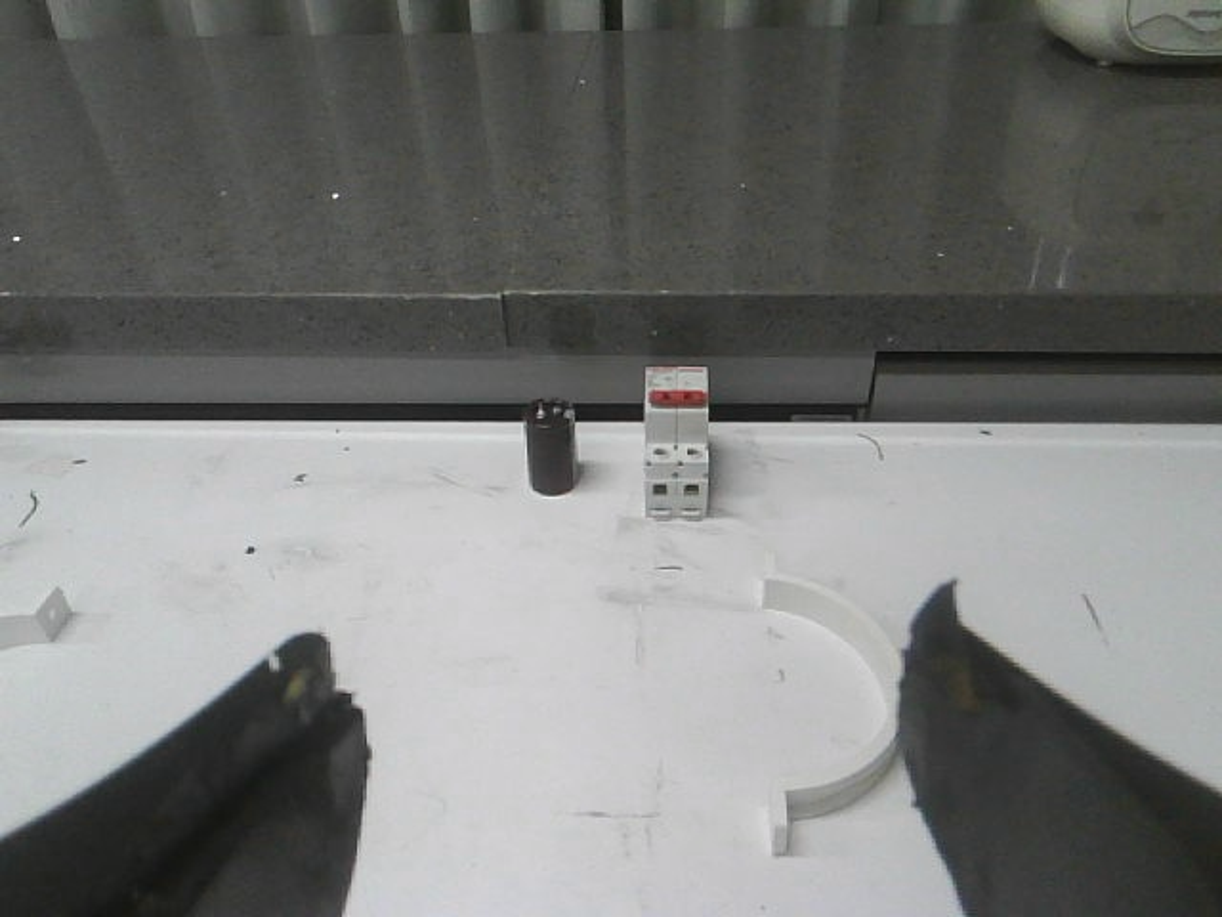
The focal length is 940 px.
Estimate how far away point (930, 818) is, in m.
0.105
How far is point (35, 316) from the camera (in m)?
0.588
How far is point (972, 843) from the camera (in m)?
0.094
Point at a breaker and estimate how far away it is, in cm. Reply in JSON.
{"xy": [676, 390], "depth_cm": 51.1}
